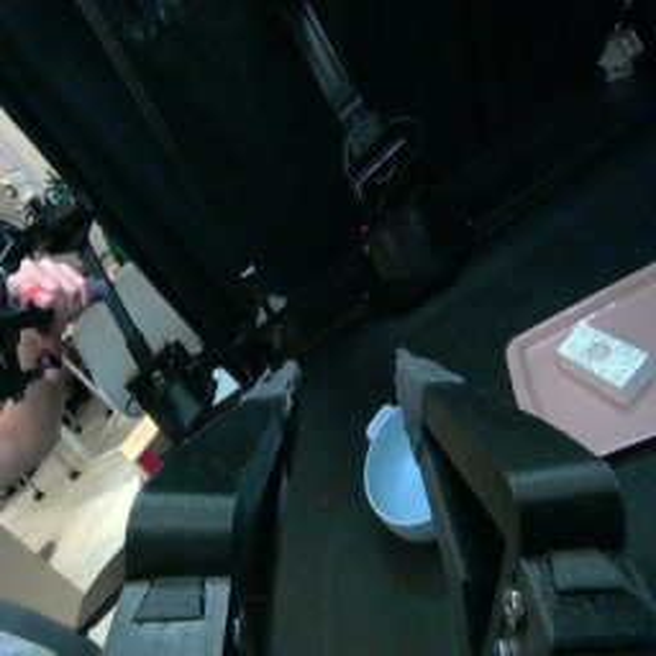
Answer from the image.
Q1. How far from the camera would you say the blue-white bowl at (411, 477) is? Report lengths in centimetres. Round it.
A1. Roughly 45 centimetres

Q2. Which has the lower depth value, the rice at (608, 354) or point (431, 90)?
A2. The rice at (608, 354)

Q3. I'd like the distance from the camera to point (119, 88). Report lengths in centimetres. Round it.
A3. Roughly 75 centimetres

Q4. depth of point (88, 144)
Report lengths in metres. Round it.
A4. Roughly 0.80 metres

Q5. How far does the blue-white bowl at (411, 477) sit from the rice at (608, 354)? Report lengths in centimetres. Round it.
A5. Roughly 21 centimetres

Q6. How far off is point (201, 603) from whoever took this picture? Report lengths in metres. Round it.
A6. Roughly 0.07 metres

